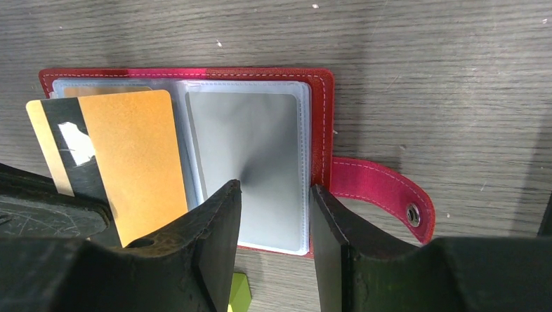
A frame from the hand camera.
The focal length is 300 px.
Prompt: How far do you reckon the surface at x=83, y=235 is from the surface at x=459, y=252 (inches)? Round it.
Response: 6

Prompt: How far into the scene is the surface at x=274, y=113, counting from the camera (inches)? Round it.
Response: 5

Prompt: Could you work out the distance between the surface at x=72, y=149 and the surface at x=31, y=165 (inches)? Round it.
Response: 4

Prompt: depth check: the surface at x=319, y=41 beyond the surface at x=459, y=252? Reply YES or NO.
Response: YES

Prompt: How far is it from the surface at x=538, y=203 over to the surface at x=319, y=41 (inches)? Round it.
Response: 5

Prompt: From this vantage point, how far off is the surface at x=31, y=165 (inches)? Round it.
Response: 8

Prompt: Can you tell how far the surface at x=72, y=149 is from the camera (inches)? Round it.
Response: 5

